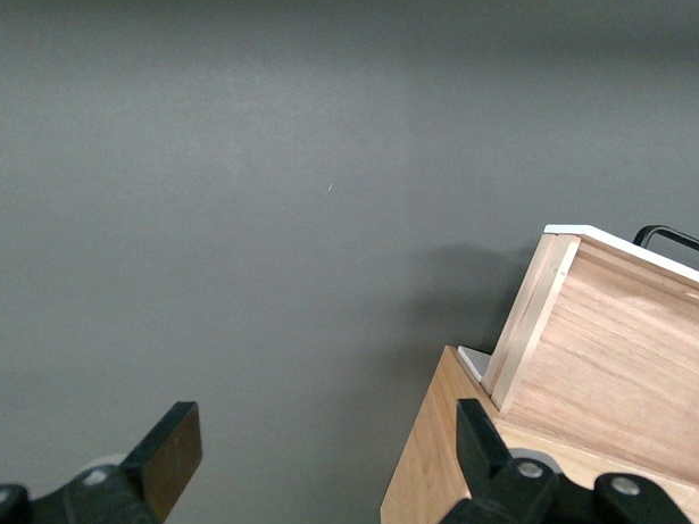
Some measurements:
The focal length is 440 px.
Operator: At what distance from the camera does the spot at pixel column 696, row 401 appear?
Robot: That's 0.466 m.
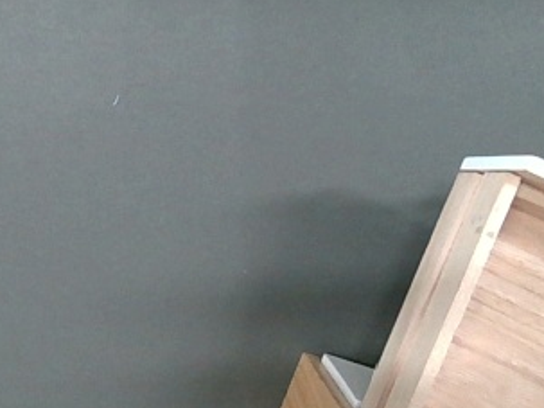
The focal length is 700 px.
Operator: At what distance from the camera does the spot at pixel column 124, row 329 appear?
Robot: That's 0.557 m.
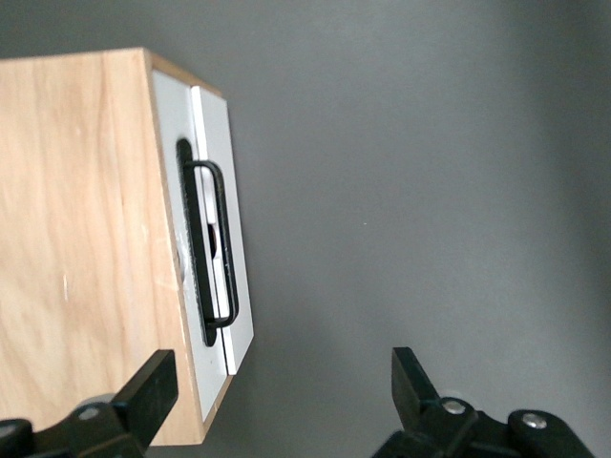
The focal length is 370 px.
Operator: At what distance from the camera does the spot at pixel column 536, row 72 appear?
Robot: That's 0.455 m.
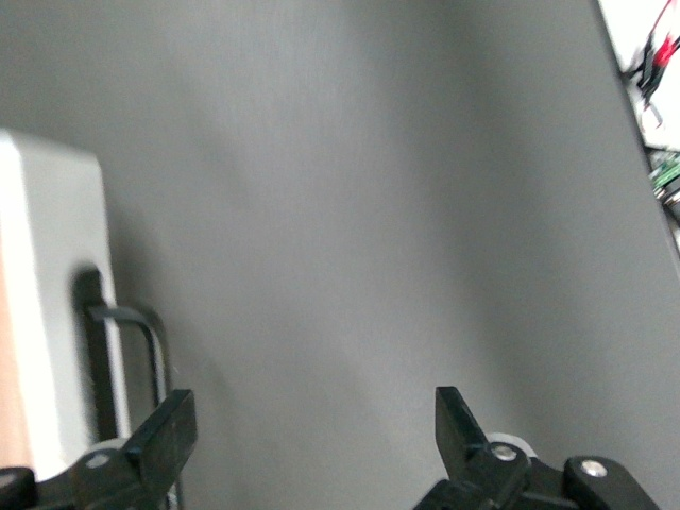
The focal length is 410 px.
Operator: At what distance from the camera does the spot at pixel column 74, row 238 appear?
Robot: That's 0.185 m.
